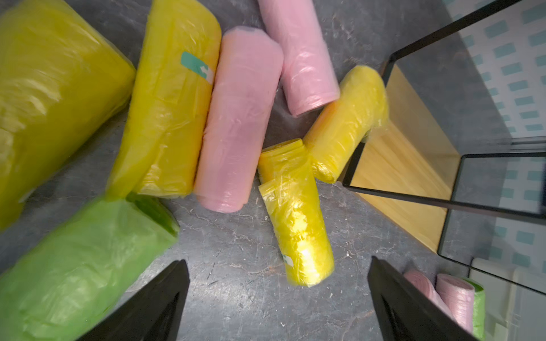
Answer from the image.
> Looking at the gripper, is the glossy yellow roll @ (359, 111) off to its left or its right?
right
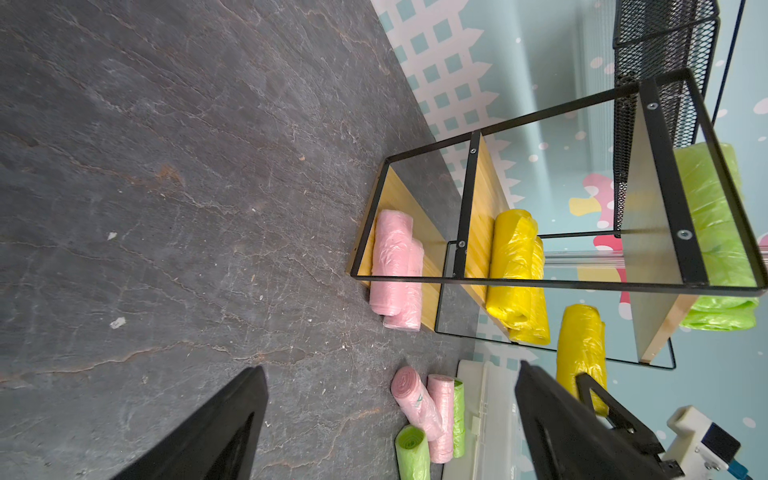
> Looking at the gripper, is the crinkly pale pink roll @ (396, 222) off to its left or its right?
right
